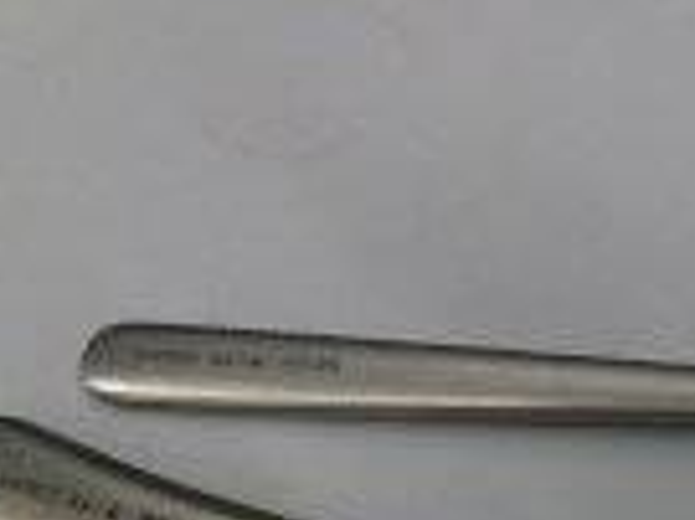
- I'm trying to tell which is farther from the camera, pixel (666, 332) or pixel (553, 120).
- pixel (553, 120)
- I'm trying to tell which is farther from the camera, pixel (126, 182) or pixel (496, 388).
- pixel (126, 182)
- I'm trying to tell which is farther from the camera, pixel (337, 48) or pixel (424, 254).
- pixel (337, 48)
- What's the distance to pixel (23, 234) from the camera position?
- 180 millimeters
